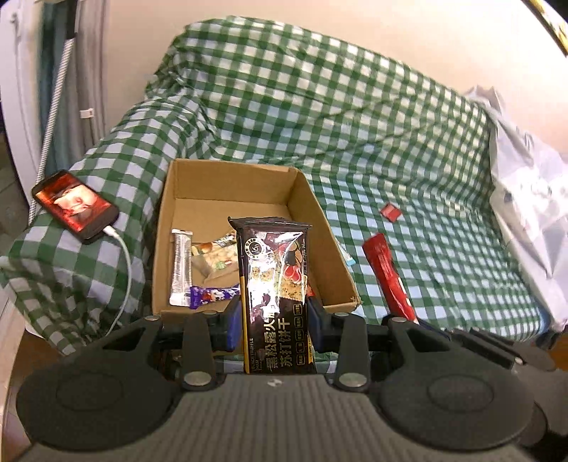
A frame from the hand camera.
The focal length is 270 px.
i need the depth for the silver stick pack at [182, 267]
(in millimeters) ~434 millimeters
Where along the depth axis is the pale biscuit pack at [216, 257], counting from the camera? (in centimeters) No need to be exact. ~45 centimeters
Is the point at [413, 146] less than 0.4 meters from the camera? No
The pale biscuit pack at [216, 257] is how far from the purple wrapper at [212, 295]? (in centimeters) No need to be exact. ~8 centimeters
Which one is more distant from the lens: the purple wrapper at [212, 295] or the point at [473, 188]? The point at [473, 188]
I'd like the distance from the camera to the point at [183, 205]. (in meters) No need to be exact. ~0.56 meters
